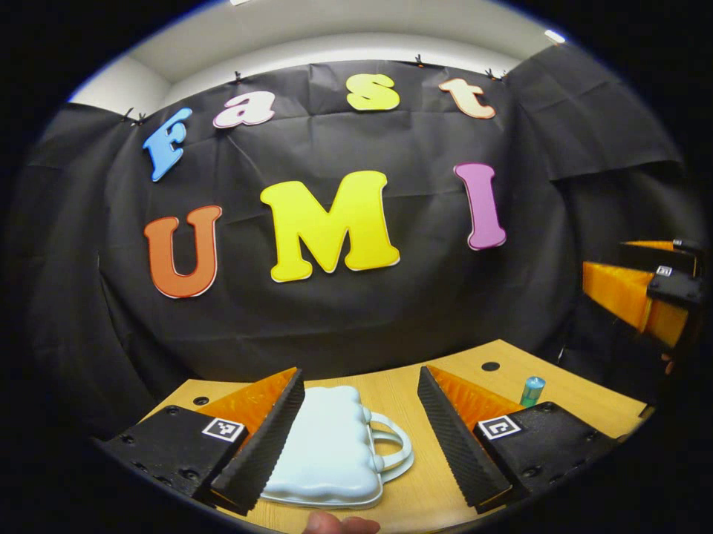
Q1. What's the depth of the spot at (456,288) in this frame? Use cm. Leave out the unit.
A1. 60.2

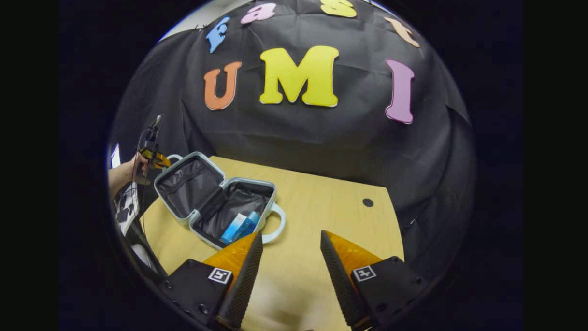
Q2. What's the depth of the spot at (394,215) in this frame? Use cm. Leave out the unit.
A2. 51.8

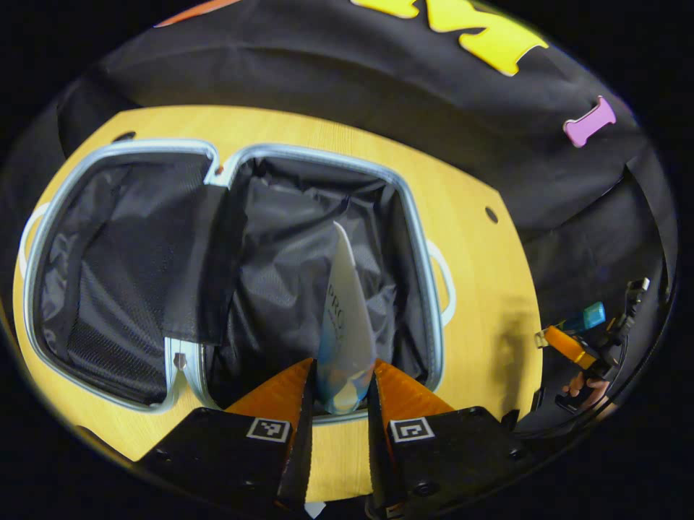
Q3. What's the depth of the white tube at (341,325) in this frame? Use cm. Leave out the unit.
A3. 10.7

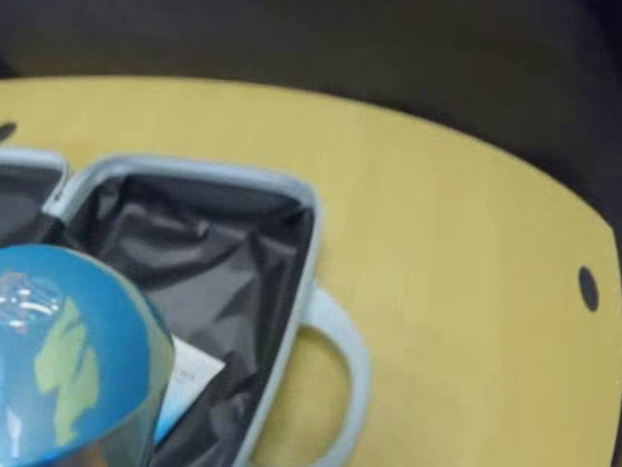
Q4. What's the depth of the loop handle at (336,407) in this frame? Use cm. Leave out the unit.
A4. 37.3

